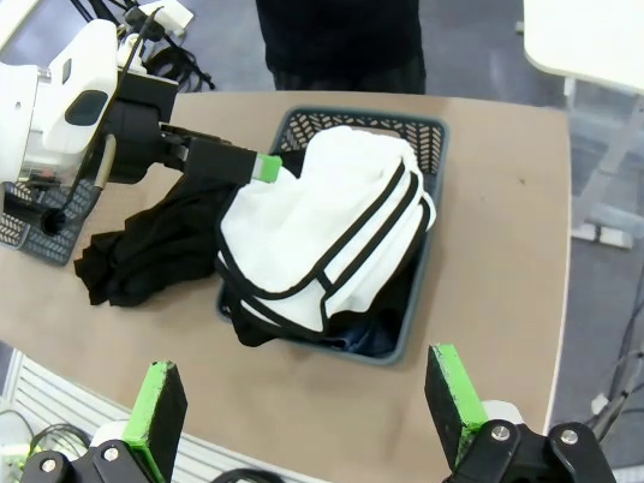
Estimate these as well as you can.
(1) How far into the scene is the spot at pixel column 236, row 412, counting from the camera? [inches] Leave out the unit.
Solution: 22.4
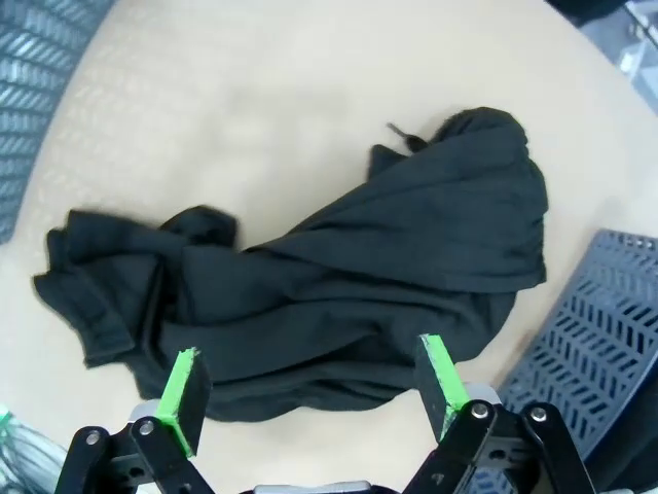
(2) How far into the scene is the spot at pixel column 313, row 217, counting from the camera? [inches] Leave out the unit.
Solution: 8.5
